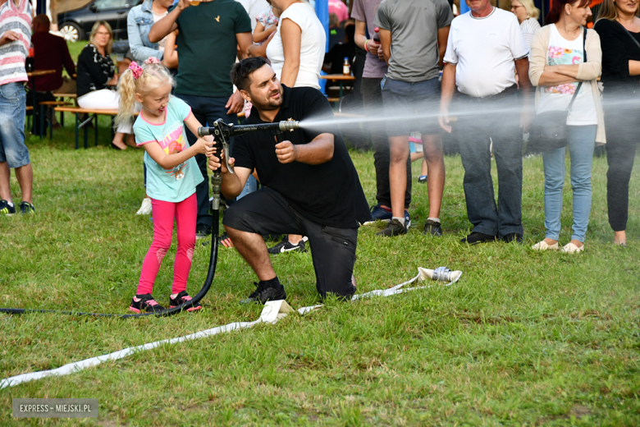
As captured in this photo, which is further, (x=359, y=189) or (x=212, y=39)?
(x=212, y=39)

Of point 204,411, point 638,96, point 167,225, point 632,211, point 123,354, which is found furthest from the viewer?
point 632,211

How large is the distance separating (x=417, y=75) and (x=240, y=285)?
3.62 m

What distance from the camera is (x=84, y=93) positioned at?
23609 mm

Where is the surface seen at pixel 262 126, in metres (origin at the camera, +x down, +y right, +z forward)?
(-0.51, -0.33, 7.71)

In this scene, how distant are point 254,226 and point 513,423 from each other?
11.4 ft

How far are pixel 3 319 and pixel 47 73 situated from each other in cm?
1784

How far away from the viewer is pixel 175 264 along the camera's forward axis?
882 cm

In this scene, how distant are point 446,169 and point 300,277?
930cm

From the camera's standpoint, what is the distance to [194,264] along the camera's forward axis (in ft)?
35.4

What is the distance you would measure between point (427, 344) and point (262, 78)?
6.70ft

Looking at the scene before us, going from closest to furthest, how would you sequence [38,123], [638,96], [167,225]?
[167,225]
[638,96]
[38,123]

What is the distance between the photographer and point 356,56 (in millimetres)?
19781

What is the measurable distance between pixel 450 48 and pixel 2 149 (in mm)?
5146

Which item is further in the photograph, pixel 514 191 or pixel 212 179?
pixel 514 191

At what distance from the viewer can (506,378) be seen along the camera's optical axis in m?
6.51

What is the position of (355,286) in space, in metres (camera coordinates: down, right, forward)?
(0.51, 0.25, 9.33)

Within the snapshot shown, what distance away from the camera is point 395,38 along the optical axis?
12.7 m

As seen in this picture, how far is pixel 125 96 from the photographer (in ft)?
33.1

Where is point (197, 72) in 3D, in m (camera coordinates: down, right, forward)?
(-1.28, -1.11, 12.09)

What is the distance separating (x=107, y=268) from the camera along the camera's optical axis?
418 inches

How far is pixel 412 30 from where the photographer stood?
12477 mm
